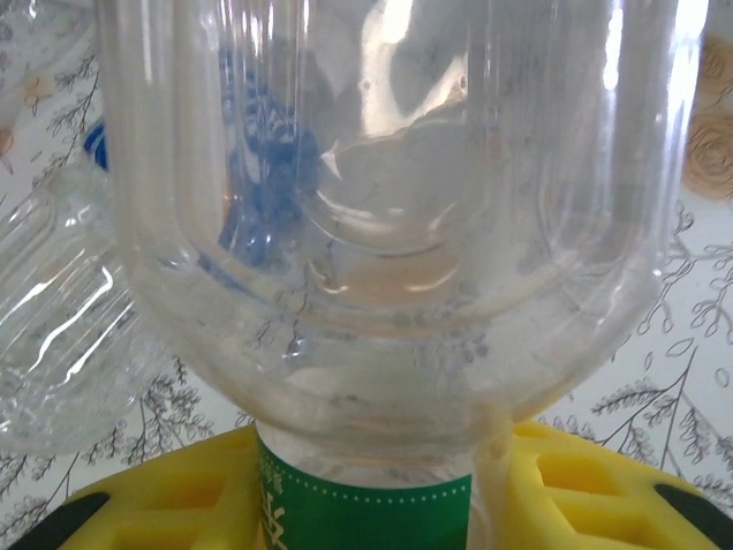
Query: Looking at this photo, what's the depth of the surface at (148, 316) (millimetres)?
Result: about 175 mm
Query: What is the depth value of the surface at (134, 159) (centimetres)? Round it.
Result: about 19 cm
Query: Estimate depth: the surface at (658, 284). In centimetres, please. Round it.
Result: about 17 cm
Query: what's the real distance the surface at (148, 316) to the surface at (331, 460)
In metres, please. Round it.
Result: about 0.14 m
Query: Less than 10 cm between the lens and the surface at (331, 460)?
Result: yep
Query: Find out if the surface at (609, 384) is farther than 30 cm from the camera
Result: nope
